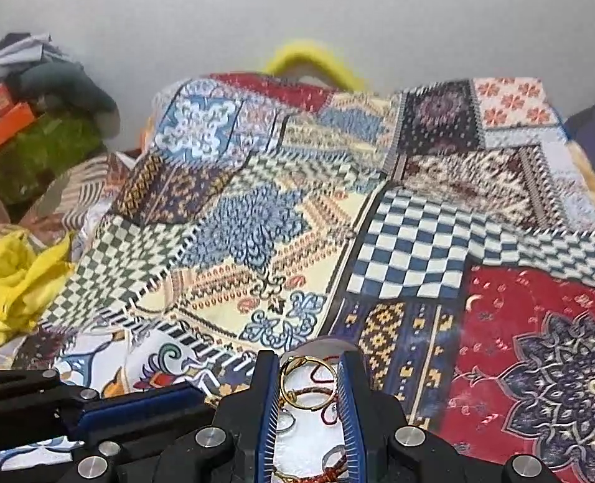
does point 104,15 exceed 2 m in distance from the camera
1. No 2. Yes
1.
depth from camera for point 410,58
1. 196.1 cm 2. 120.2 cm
2.
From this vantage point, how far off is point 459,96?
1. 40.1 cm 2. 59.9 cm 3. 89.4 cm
2.
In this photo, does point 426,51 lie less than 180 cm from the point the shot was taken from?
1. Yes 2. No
1.
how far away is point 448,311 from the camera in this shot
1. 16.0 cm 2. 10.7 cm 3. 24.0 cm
3.
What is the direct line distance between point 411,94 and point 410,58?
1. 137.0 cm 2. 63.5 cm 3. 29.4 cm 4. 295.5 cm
2.
